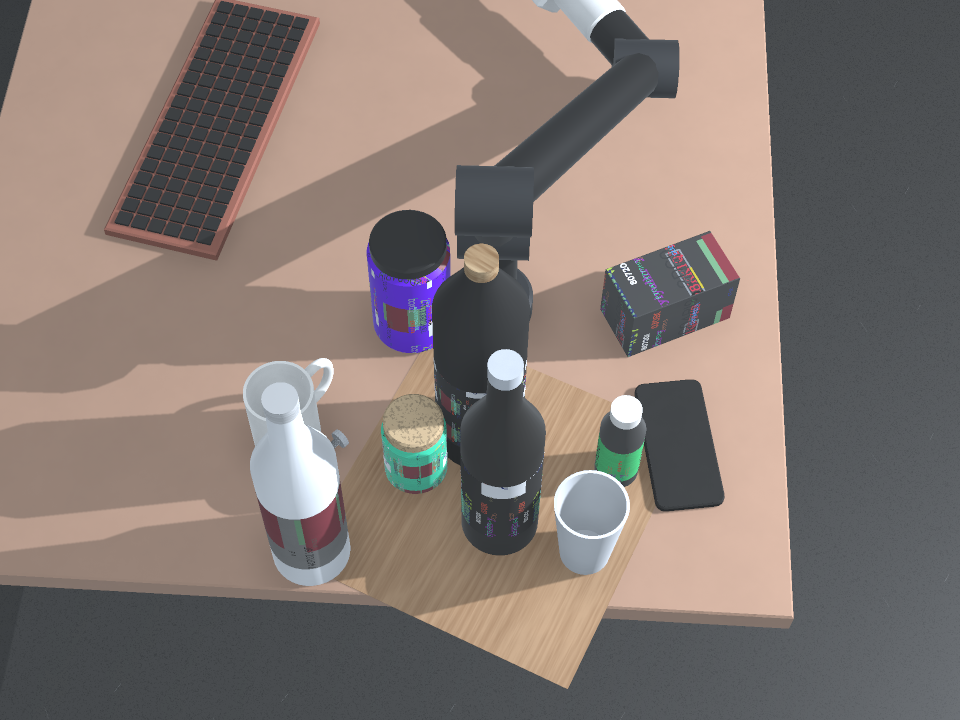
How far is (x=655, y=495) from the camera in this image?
156.0cm

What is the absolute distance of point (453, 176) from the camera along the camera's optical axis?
1.77 m

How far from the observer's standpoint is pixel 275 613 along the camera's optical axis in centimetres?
235.9

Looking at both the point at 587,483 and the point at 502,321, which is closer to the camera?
the point at 502,321

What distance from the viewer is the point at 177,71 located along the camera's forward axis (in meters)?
1.85

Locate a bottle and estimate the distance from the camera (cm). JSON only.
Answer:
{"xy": [501, 461], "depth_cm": 136.9}

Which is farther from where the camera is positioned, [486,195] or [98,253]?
[98,253]

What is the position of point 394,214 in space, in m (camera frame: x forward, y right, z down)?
(1.556, -0.085, -0.144)

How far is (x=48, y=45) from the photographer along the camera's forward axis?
1869mm

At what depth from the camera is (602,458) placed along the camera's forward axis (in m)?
1.54

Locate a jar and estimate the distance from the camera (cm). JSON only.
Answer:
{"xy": [406, 277], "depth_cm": 152.9}

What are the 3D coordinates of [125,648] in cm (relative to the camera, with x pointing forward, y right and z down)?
(232.9, -52.6, 42.8)

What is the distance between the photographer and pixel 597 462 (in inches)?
61.28

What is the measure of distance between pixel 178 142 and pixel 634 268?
0.55m

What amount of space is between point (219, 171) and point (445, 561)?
20.88 inches

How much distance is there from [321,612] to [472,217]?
3.588ft

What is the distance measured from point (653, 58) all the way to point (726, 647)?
3.232 feet

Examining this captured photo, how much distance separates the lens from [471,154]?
5.868 feet

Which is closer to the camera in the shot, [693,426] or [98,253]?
[693,426]
